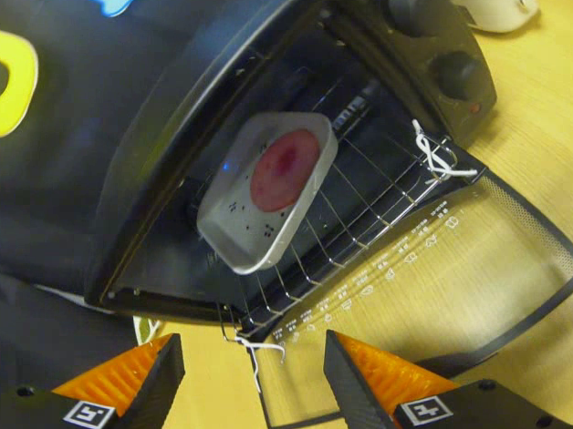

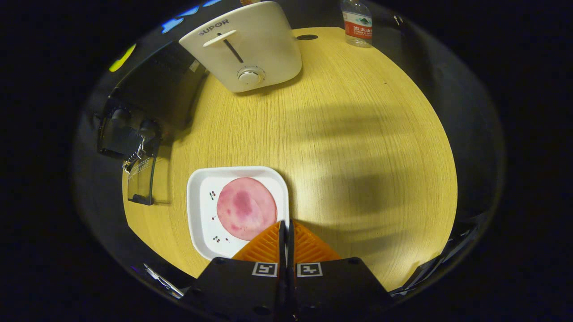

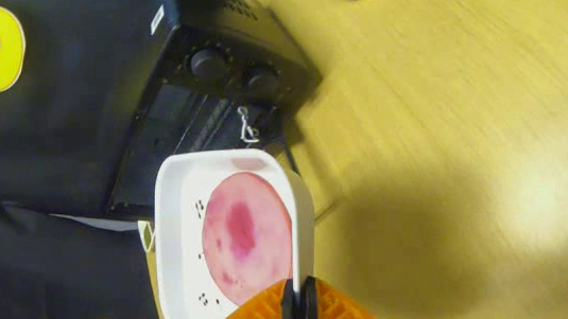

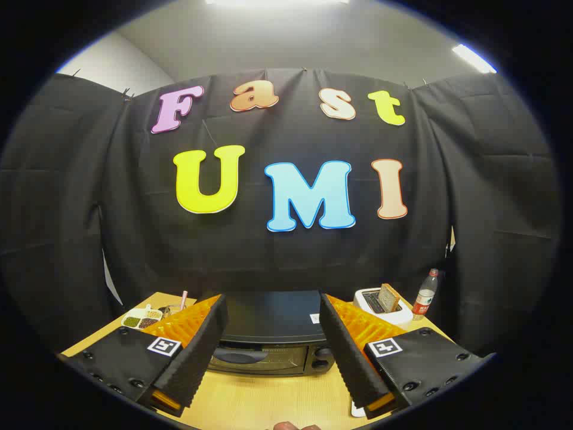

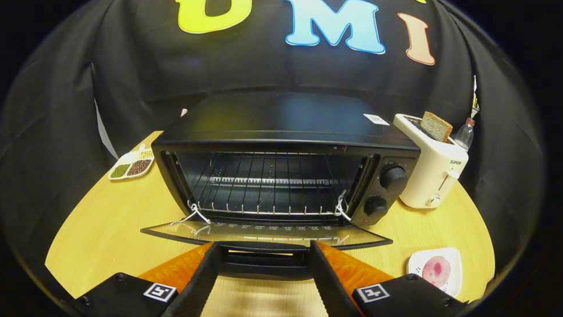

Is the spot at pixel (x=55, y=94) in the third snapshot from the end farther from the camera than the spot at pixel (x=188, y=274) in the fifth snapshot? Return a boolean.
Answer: True
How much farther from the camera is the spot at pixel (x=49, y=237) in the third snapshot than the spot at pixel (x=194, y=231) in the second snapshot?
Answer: 68.2 cm
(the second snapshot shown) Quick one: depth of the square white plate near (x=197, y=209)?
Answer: Approximately 16.8 cm
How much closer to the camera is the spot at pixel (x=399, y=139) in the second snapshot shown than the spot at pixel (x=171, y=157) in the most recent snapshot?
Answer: 5.7 cm
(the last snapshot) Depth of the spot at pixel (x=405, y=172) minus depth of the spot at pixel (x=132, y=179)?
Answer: Approximately -14.8 cm
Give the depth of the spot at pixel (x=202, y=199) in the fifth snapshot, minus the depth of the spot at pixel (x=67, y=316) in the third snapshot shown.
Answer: -41.8 cm
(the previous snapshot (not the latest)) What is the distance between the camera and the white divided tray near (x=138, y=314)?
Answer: Approximately 42.9 cm
